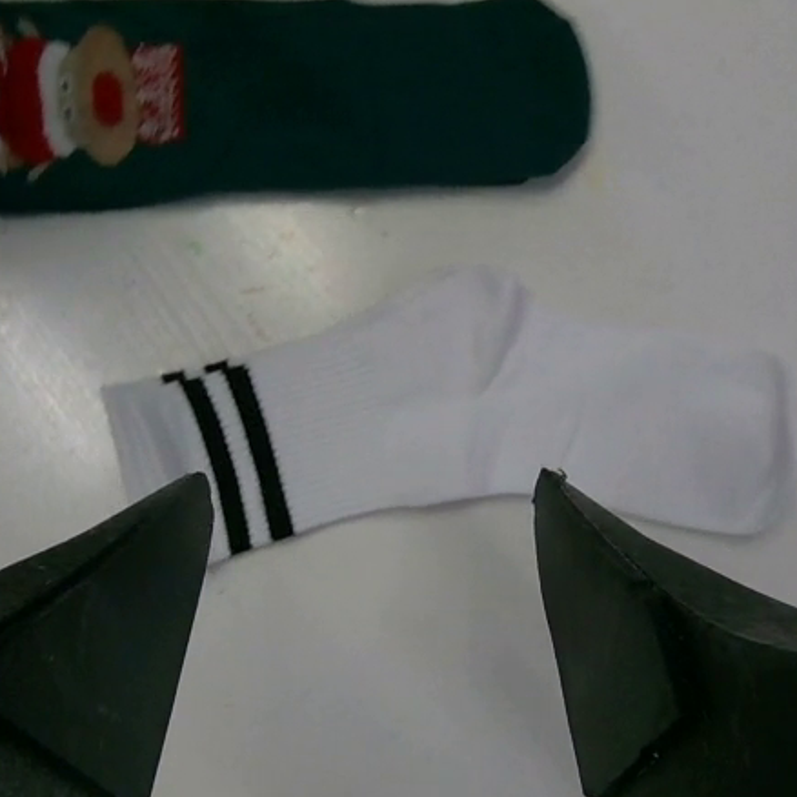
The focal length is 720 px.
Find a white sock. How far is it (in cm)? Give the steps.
Location: (459, 388)
Endpoints: (111, 427), (787, 392)
Span in the image = sqrt((787 - 111)^2 + (427 - 392)^2) = 677 px
True span ≈ 28.7 cm
Depth = focal length * true span / span in the image = 720 * 28.7 / 677 = 30.5 cm
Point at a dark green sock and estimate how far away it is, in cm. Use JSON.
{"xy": [79, 104], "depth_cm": 29.1}
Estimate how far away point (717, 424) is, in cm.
30.3
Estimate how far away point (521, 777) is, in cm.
29.6
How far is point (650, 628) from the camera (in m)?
0.08
